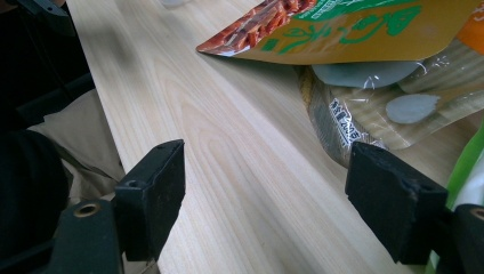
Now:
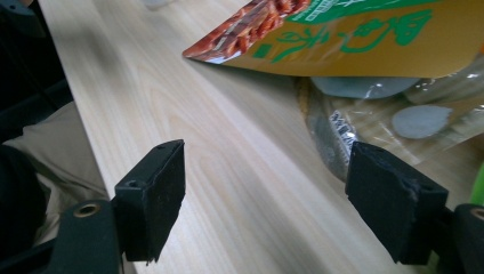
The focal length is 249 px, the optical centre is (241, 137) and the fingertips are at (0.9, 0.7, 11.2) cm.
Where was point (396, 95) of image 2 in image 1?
[391, 85]
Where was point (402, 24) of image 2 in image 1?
[394, 18]
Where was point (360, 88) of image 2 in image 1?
[358, 79]
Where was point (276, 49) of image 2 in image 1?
[283, 43]
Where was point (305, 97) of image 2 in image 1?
[308, 88]
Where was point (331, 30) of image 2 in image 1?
[332, 26]
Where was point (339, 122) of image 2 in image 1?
[337, 109]
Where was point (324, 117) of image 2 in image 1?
[325, 105]
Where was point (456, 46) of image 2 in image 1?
[437, 33]
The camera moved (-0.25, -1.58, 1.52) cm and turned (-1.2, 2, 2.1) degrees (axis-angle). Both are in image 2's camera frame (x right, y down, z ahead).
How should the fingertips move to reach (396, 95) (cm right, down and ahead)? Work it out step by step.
Same point in image 1: (391, 85)
Lens distortion: small
Corrected for the turn = (391, 85) rotated by (1.2, -2, -2.1) degrees = (378, 75)
Disparity in y = 75 - 95 = -20 px
Pixels from centre = 75 - 137 = -62 px
Depth = (focal length · move down - pixels from centre · move ahead) / disparity = (249 · (-1.58) - (-62) · 1.52) / (-20) = (-393.42 - (-94.24)) / (-20) = -299.18 / (-20) = 15.0 cm
Right of the camera = (x - centre x) · depth / focal length = (396 - 241) · 15.0 / 249 = 9.3 cm
Down from the camera = (y - centre y) · depth / focal length = (95 - 137) · 15.0 / 249 = -2.5 cm
From the fingertips = (right, down, depth) - fingertips = (9.3, -2.5, 15.0) - (0.9, 0.7, 11.2) = (8.4, -3.2, 3.8) cm
Between the fingers? no
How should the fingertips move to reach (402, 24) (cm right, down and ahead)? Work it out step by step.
Same point in image 1: (394, 18)
Lens distortion: small
Corrected for the turn = (394, 18) rotated by (1.2, -2, -2.1) degrees = (379, 9)
Disparity in x = 379 - 402 = -23 px
Pixels from centre = 379 - 241 = 138 px
Depth = (focal length · move right - pixels from centre · move ahead) / disparity = (249 · (-0.25) - 138 · 1.52) / (-23) = (-62.25 - 209.76) / (-23) = -272.01 / (-23) = 11.8 cm
Right of the camera = (x - centre x) · depth / focal length = (402 - 241) · 11.8 / 249 = 7.6 cm
Down from the camera = (y - centre y) · depth / focal length = (24 - 137) · 11.8 / 249 = -5.4 cm
From the fingertips = (right, down, depth) - fingertips = (7.6, -5.4, 11.8) - (0.9, 0.7, 11.2) = (6.7, -6.1, 0.6) cm
Between the fingers? no
